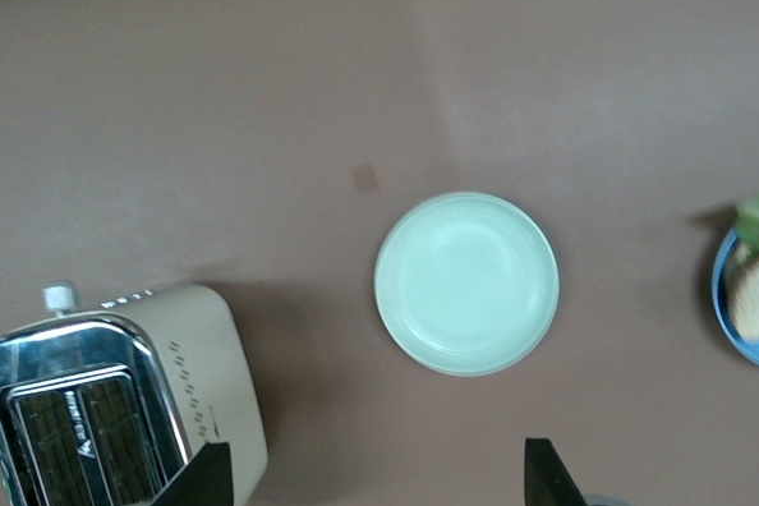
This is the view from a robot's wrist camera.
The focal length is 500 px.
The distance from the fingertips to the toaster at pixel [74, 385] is 346 mm.
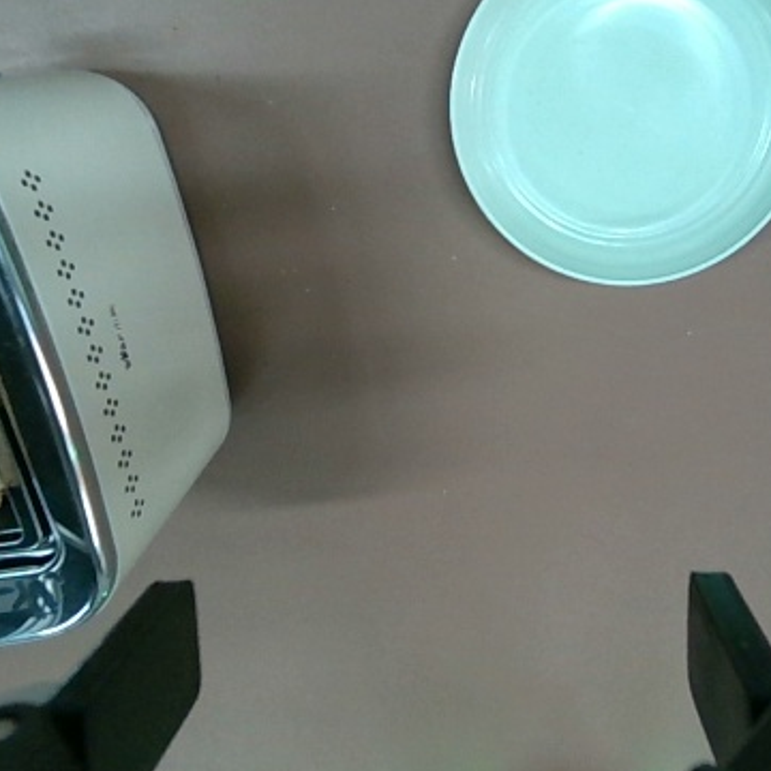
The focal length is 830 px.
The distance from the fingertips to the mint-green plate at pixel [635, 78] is 356 mm.
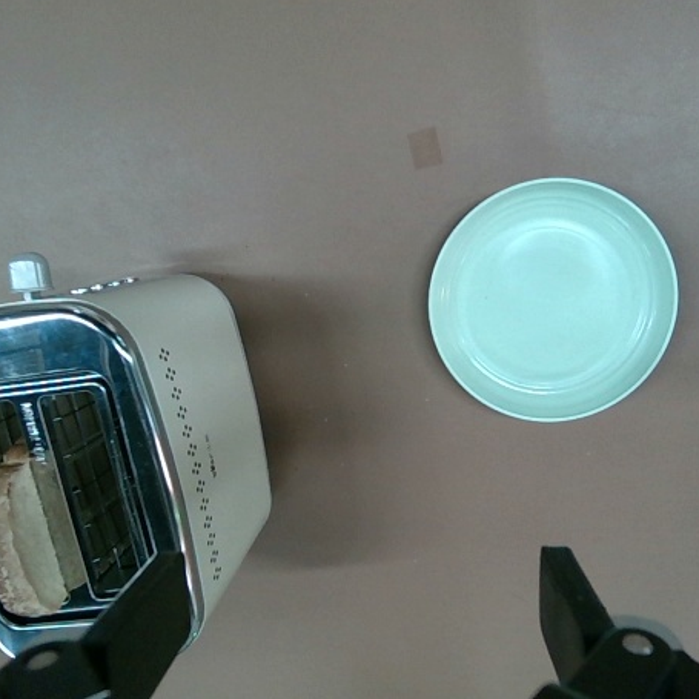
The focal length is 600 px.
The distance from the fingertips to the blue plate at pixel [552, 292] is 370 mm.
